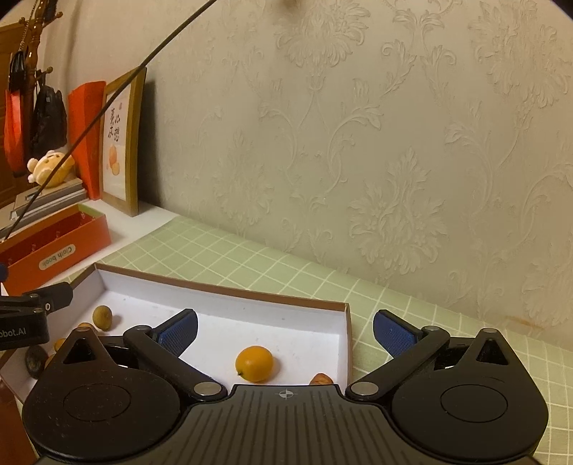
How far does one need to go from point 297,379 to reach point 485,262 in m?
0.267

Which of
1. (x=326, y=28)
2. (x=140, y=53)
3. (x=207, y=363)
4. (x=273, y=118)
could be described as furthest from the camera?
(x=140, y=53)

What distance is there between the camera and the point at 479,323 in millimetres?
269

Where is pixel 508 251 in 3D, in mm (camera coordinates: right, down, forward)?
(278, 6, 248)

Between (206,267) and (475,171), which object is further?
(206,267)

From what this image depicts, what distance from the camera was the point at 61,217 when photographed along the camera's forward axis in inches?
17.48

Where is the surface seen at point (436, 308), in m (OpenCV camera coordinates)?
(0.196, 0.081, 0.302)

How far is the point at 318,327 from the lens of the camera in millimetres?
267

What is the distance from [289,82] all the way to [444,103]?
0.682 feet

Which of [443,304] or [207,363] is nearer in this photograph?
[207,363]

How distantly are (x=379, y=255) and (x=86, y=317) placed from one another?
15.87 inches

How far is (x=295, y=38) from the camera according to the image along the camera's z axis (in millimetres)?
287

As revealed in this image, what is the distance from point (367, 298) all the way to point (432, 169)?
7.03 inches

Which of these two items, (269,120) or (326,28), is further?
(269,120)

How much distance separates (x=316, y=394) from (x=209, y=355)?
216mm

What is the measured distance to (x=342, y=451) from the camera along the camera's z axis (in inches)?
1.52

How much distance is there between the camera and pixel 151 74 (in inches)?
18.16

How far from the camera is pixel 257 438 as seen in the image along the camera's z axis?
4.2 centimetres

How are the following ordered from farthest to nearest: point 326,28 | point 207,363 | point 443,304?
point 443,304, point 326,28, point 207,363

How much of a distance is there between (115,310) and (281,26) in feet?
1.463

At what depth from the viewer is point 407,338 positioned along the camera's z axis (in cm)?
9.6

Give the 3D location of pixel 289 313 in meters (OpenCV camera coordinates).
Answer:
(0.004, 0.068, 0.268)

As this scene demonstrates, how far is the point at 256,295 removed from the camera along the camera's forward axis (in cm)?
26.6
